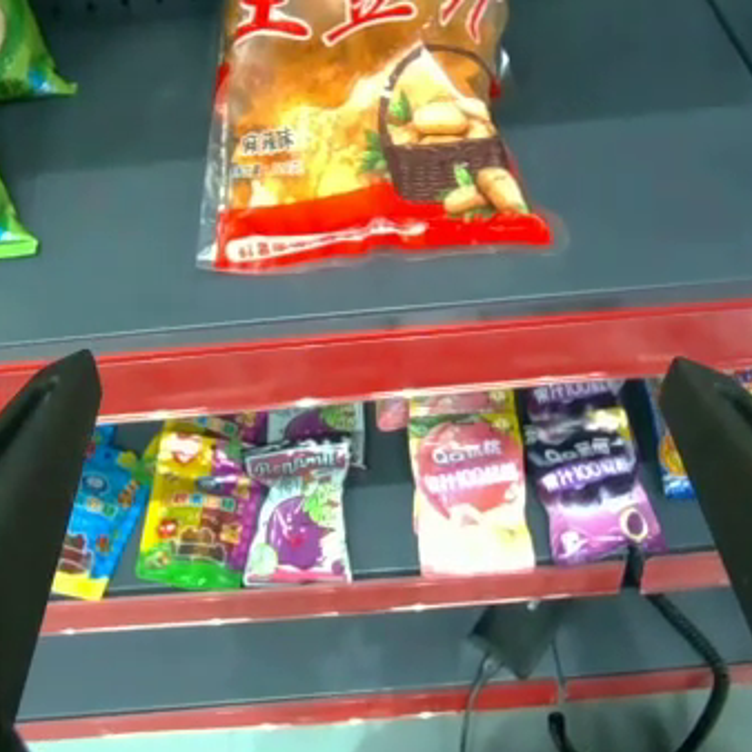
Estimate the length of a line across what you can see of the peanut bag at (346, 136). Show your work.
Real size: about 14.8 cm
Opposite edges: (212, 136), (499, 136)
Size in the image = 499 - 212 = 287 px
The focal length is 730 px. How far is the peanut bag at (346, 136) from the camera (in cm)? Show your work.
Depth = focal length * real size / size in the image = 730 * 14.8 / 287 = 37.6 cm
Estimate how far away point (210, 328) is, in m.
0.37
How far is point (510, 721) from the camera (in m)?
1.07
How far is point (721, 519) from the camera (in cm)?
10.7
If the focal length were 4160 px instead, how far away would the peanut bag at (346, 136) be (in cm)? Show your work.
Depth = focal length * real size / size in the image = 4160 * 14.8 / 287 = 214.5 cm
